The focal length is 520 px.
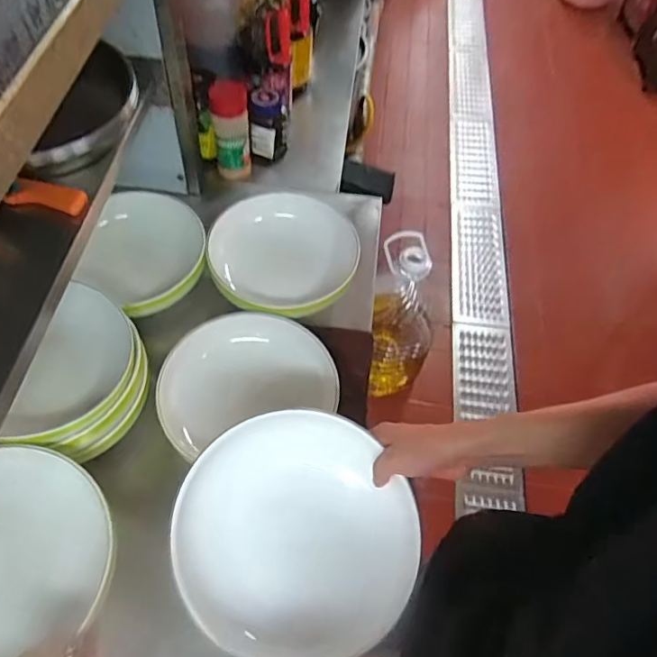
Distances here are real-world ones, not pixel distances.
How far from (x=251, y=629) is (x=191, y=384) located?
0.323 metres

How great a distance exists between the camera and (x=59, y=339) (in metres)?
0.651

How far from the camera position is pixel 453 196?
6.882 ft

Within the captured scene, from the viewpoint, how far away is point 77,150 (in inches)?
26.58

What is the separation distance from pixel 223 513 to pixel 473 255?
1629 mm

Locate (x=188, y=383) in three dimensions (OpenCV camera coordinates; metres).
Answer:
(-0.192, 0.076, 0.698)

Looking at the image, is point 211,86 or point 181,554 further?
point 211,86

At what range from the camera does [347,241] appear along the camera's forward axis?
3.152ft

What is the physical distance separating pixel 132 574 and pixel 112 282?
0.452 meters

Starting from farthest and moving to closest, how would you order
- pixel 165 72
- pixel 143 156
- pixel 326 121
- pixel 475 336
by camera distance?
pixel 475 336 > pixel 326 121 > pixel 143 156 > pixel 165 72

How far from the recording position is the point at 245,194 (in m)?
1.014

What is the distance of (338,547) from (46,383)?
406mm

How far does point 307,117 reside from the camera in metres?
1.208

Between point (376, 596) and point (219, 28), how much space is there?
97.3 centimetres

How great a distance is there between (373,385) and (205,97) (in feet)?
2.975

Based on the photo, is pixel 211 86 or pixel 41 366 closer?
pixel 41 366

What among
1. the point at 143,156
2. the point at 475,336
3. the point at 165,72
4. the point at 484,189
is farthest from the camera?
the point at 484,189

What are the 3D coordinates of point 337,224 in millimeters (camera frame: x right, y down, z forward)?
(13, -183, 949)

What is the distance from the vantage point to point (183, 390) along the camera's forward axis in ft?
2.268

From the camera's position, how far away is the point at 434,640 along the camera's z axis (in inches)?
20.38

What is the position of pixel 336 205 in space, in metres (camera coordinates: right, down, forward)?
(0.011, -0.221, 0.961)

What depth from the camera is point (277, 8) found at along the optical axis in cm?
101.5

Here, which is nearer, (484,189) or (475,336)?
(475,336)
